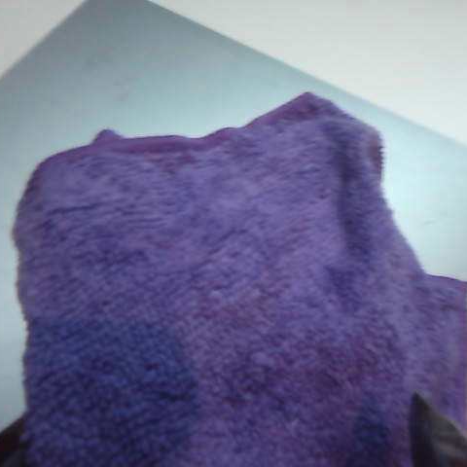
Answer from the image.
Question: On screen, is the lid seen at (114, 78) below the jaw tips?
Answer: No.

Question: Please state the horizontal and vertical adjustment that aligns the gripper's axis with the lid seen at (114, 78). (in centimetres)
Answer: Left 6.7 centimetres and up 4.3 centimetres.

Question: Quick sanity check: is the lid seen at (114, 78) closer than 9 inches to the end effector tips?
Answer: Yes.

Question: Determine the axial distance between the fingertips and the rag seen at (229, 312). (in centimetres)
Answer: 2.6 centimetres.

